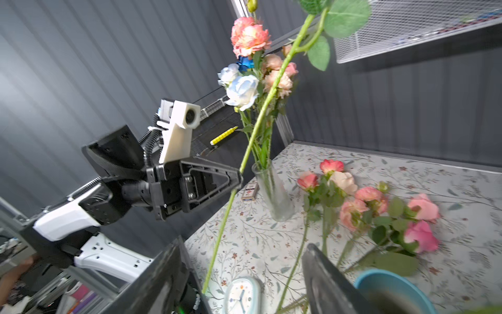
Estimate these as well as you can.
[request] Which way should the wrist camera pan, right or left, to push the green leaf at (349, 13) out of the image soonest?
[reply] left
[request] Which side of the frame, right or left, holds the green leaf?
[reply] right
